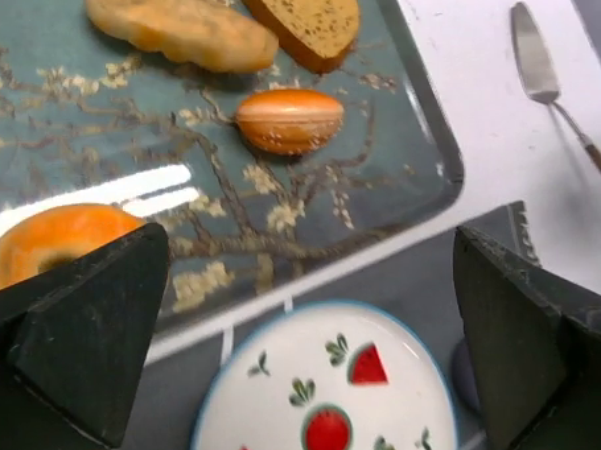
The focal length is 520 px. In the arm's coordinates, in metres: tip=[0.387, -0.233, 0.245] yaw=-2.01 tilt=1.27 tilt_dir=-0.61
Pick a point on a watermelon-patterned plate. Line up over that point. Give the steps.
Watermelon-patterned plate: pixel (332, 401)
Where the gripper would land: (155, 305)
Gap right in the image ≈ 0.130 m
Gap up in the image ≈ -0.061 m
Image right, in the arm's axes = (cos(yaw), sin(yaw)) = (cos(-2.01), sin(-2.01)) = (-0.425, -0.905)
Image up, in the arm's axes = (-sin(yaw), cos(yaw)) = (0.905, -0.425)
Move = gap right · image right + gap up · image up = 0.130 · (-0.425, -0.905) + (-0.061) · (0.905, -0.425) = (-0.110, -0.092) m
Target = tip + move = (0.387, -0.233) + (-0.110, -0.092) = (0.277, -0.325) m
Length of the move = √((-0.110)² + (-0.092)²) = 0.143 m
Lined up to begin with (within 0.02 m)? 0.143 ≥ 0.02, so no
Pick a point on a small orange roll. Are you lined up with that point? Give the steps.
Small orange roll: pixel (60, 234)
Where the gripper would land: (155, 305)
Gap right in the image ≈ -0.063 m
Gap up in the image ≈ 0.032 m
Image right, in the arm's axes = (cos(yaw), sin(yaw)) = (cos(-2.01), sin(-2.01)) = (-0.425, -0.905)
Image up, in the arm's axes = (-sin(yaw), cos(yaw)) = (0.905, -0.425)
Move = gap right · image right + gap up · image up = -0.063 · (-0.425, -0.905) + 0.032 · (0.905, -0.425) = (0.056, 0.043) m
Target = tip + move = (0.387, -0.233) + (0.056, 0.043) = (0.443, -0.190) m
Length of the move = √(0.056² + 0.043²) = 0.071 m
Lined up (within 0.02 m)? 0.071 ≥ 0.02, so no
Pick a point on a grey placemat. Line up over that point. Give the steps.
Grey placemat: pixel (408, 285)
Where the gripper would land: (155, 305)
Gap right in the image ≈ 0.199 m
Gap up in the image ≈ 0.025 m
Image right, in the arm's axes = (cos(yaw), sin(yaw)) = (cos(-2.01), sin(-2.01)) = (-0.425, -0.905)
Image up, in the arm's axes = (-sin(yaw), cos(yaw)) = (0.905, -0.425)
Move = gap right · image right + gap up · image up = 0.199 · (-0.425, -0.905) + 0.025 · (0.905, -0.425) = (-0.062, -0.191) m
Target = tip + move = (0.387, -0.233) + (-0.062, -0.191) = (0.325, -0.424) m
Length of the move = √((-0.062)² + (-0.191)²) = 0.201 m
Lined up to begin with (within 0.02 m)? 0.201 ≥ 0.02, so no
